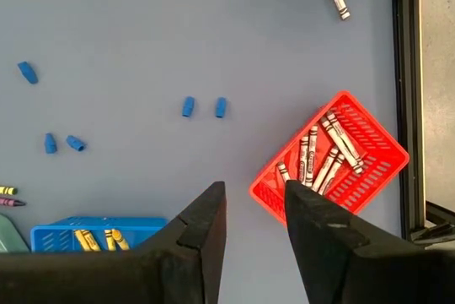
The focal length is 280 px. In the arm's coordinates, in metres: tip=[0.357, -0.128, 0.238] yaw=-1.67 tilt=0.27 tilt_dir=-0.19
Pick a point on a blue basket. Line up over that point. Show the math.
Blue basket: at (52, 236)
Where the gripper would land: (232, 148)
Error right in the picture ≈ -0.213 m
Error up in the picture ≈ -0.103 m
Picture right, in the arm's axes = (cos(yaw), sin(yaw)) = (cos(-1.67), sin(-1.67)) = (-0.099, -0.995)
Picture up, in the arm's axes = (-sin(yaw), cos(yaw)) = (0.995, -0.099)
Move = error right × picture right + error up × picture up = -0.213 × (-0.099, -0.995) + (-0.103) × (0.995, -0.099) = (-0.081, 0.222) m
New position = tip + move = (0.357, -0.128) + (-0.081, 0.222) = (0.276, 0.094) m
Length of the move = √((-0.081)² + 0.222²) = 0.236 m
Lined up already (within 0.02 m)? 0.236 ≥ 0.02, so no
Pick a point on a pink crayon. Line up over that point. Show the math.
Pink crayon: at (13, 203)
Where the gripper would land: (232, 148)
Error right in the picture ≈ -0.275 m
Error up in the picture ≈ -0.069 m
Picture right, in the arm's axes = (cos(yaw), sin(yaw)) = (cos(-1.67), sin(-1.67)) = (-0.099, -0.995)
Picture up, in the arm's axes = (-sin(yaw), cos(yaw)) = (0.995, -0.099)
Move = error right × picture right + error up × picture up = -0.275 × (-0.099, -0.995) + (-0.069) × (0.995, -0.099) = (-0.041, 0.280) m
New position = tip + move = (0.357, -0.128) + (-0.041, 0.280) = (0.316, 0.152) m
Length of the move = √((-0.041)² + 0.280²) = 0.283 m
Lined up already (within 0.02 m)? 0.283 ≥ 0.02, so no
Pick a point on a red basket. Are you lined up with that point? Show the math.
Red basket: at (353, 189)
Where the gripper would land: (232, 148)
Error right in the picture ≈ 0.148 m
Error up in the picture ≈ -0.049 m
Picture right, in the arm's axes = (cos(yaw), sin(yaw)) = (cos(-1.67), sin(-1.67)) = (-0.099, -0.995)
Picture up, in the arm's axes = (-sin(yaw), cos(yaw)) = (0.995, -0.099)
Move = error right × picture right + error up × picture up = 0.148 × (-0.099, -0.995) + (-0.049) × (0.995, -0.099) = (-0.063, -0.142) m
New position = tip + move = (0.357, -0.128) + (-0.063, -0.142) = (0.294, -0.270) m
Length of the move = √((-0.063)² + (-0.142)²) = 0.155 m
Lined up (within 0.02 m)? 0.155 ≥ 0.02, so no
